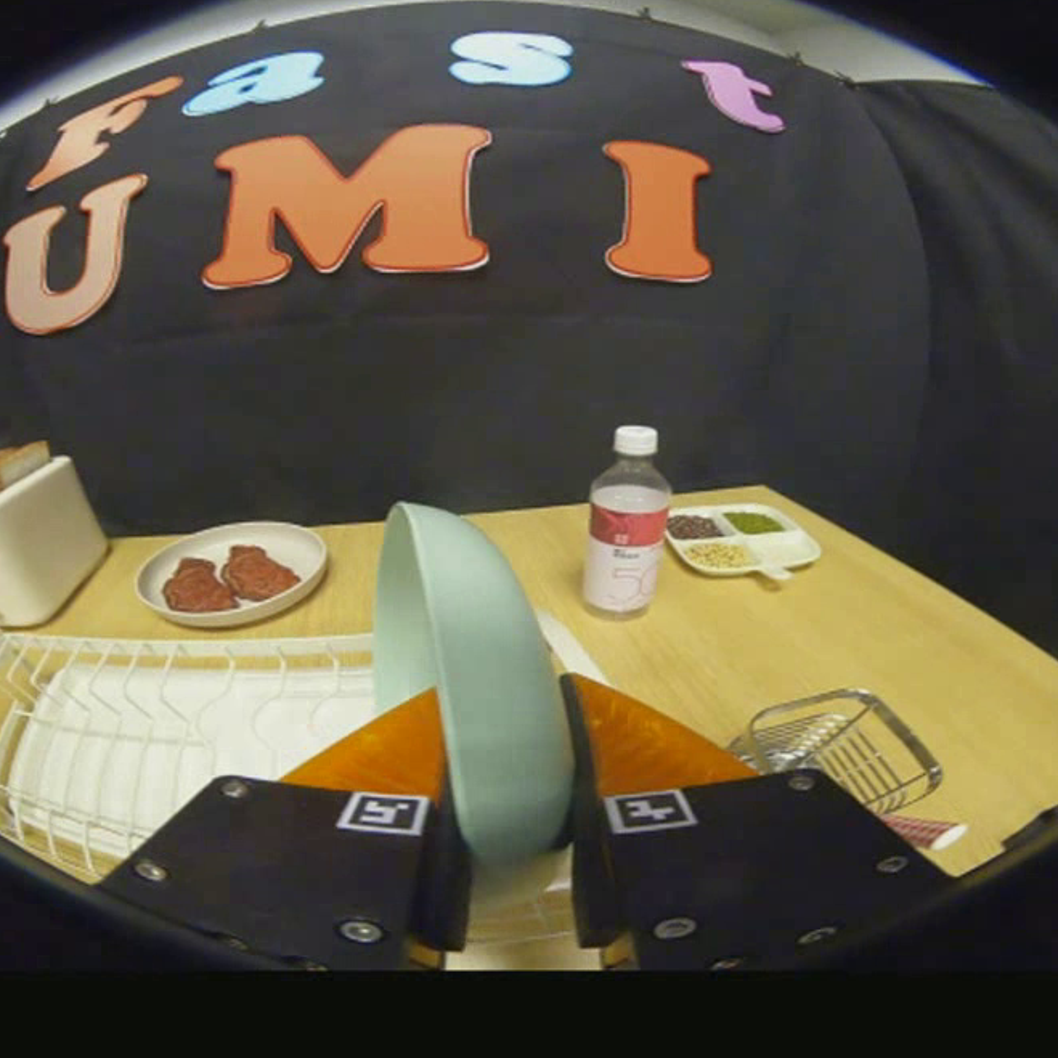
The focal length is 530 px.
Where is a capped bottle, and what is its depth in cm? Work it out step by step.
Pixel: (626, 525)
Edges: (589, 516), (666, 526)
Size in the image = √((666 − 589)² + (526 − 516)²) = 78 px
Actual size ≈ 5.9 cm
Distance from the camera = focal length × actual size / size in the image = 530 × 5.9 / 78 = 40.1 cm
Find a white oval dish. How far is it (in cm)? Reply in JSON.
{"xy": [233, 570], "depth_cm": 44.1}
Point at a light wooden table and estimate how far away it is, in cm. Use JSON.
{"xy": [904, 657], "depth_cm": 31.1}
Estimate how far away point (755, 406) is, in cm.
67.8
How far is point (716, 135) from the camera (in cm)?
50.6
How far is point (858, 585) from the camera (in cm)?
42.3
